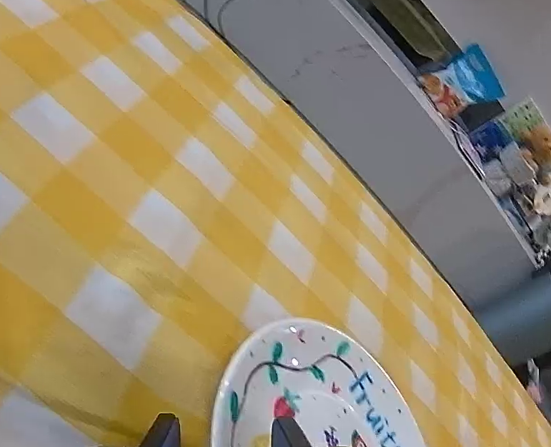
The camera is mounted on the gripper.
Prompt: Check whether the distance from the camera to the spot at pixel (x=122, y=282) is below 8 centimetres. (yes/no)
Response: No

Prompt: Check whether the distance from the camera to the spot at pixel (x=7, y=420) is below 7 centimetres. (yes/no)
Response: No

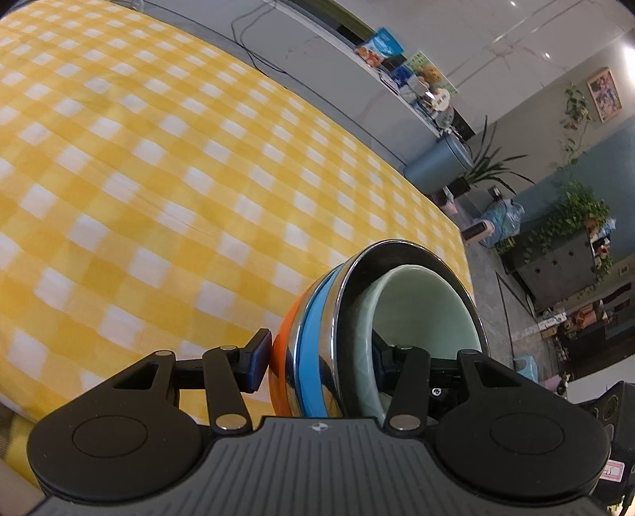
Prompt: Check whether the distance from the camera to the spot at pixel (x=338, y=133) is below 30 centimetres. (yes/no)
Response: No

Prompt: Check whether the distance from the camera to the spot at pixel (x=311, y=93) is below 300 centimetres. (yes/no)
Response: Yes

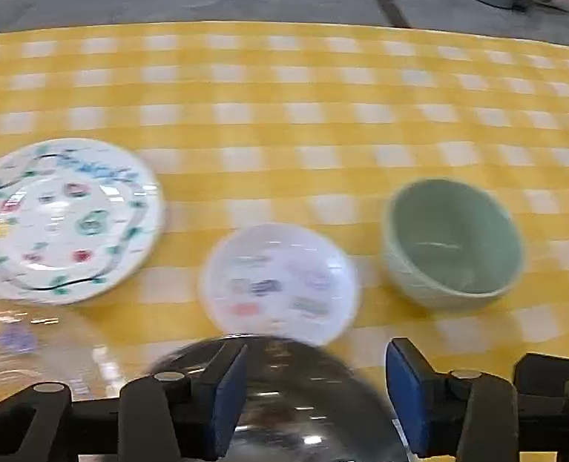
Prompt: Check whether the distance from the camera to the spot at pixel (x=418, y=99) is below 67 centimetres. (yes/no)
Response: Yes

Prompt: Check whether the distance from the camera to the spot at pixel (x=210, y=194) is below 20 centimetres. (yes/no)
Response: No

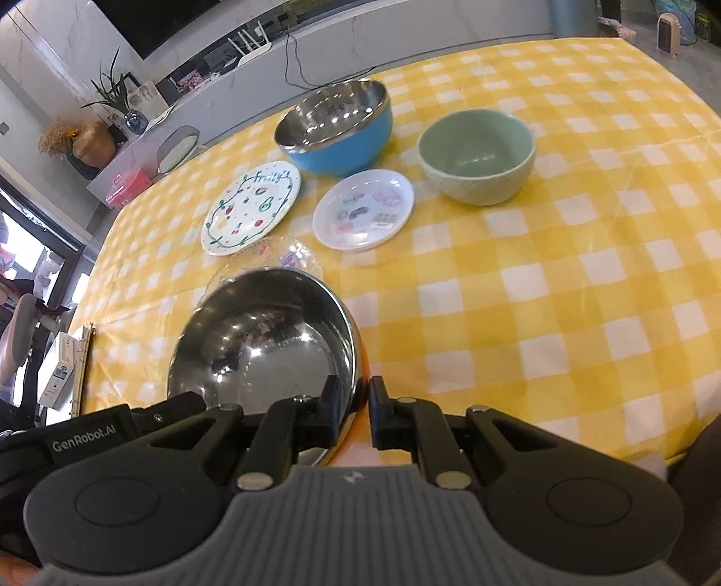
Prompt: Check whether the distance from the camera to the spot at pixel (x=502, y=74) is below 64 centimetres. (yes/no)
Response: Yes

Prompt: Check whether the distance from the camera to the spot at pixel (x=447, y=344) is below 30 centimetres. (yes/no)
Response: Yes

